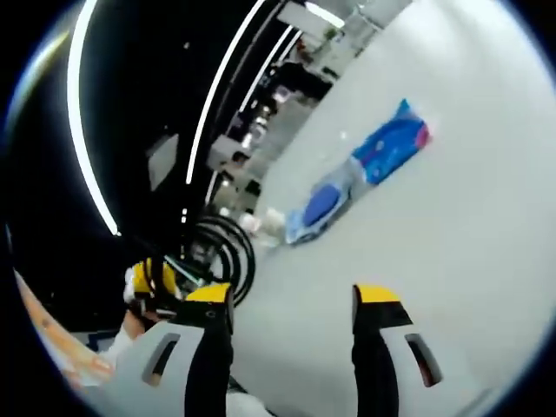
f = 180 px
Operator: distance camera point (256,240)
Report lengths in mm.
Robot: Roughly 482mm.
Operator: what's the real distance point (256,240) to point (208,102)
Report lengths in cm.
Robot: Roughly 416.1cm.
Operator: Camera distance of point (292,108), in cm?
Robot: Roughly 104.9cm.
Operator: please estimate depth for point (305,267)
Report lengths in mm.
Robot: Roughly 323mm.
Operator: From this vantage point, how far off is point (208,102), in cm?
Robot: Roughly 343.2cm.
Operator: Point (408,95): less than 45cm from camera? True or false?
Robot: True.
